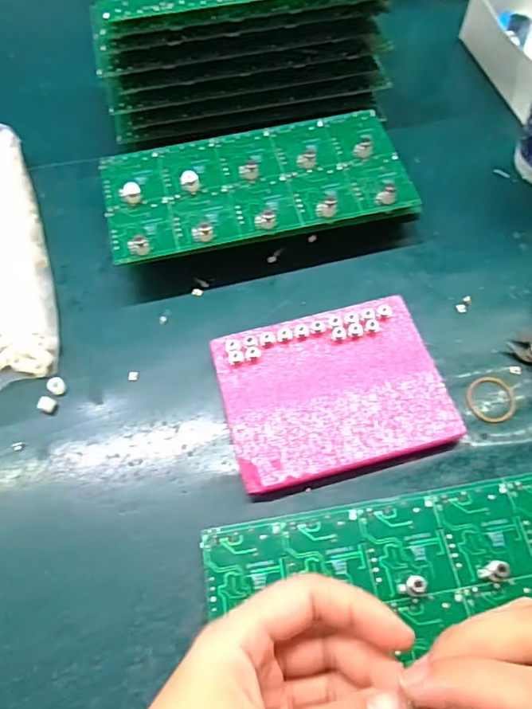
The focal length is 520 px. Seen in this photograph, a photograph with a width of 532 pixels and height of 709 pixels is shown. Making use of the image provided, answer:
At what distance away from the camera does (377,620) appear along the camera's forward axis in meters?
0.199

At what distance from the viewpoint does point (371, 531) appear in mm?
294

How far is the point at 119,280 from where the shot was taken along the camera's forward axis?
0.393 m

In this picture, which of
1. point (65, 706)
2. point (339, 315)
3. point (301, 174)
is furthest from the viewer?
point (301, 174)

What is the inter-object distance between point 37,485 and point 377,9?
0.437 meters

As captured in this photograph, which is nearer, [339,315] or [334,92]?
[339,315]

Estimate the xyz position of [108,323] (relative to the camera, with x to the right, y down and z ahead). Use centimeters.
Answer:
(-11.4, -2.2, 37.4)

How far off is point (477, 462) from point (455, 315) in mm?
109

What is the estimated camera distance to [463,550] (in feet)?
0.945

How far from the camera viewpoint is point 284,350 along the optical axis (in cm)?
35.1

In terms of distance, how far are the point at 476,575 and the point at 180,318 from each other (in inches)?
9.82

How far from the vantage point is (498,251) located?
0.404 meters

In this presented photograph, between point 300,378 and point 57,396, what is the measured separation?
16.4 cm

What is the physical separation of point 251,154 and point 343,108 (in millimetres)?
114

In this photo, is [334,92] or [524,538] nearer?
[524,538]

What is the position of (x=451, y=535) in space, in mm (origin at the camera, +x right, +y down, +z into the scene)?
(105, 103, 292)

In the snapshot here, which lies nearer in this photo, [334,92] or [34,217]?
[34,217]

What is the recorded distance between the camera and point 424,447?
1.033 feet

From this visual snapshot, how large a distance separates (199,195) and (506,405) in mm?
262

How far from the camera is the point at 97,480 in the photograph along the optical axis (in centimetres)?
32.1

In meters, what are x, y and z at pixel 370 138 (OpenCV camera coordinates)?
(0.083, -0.172, 0.411)

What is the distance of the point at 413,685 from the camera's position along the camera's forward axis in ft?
0.572

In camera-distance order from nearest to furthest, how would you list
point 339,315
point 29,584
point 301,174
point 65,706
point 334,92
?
point 65,706
point 29,584
point 339,315
point 301,174
point 334,92
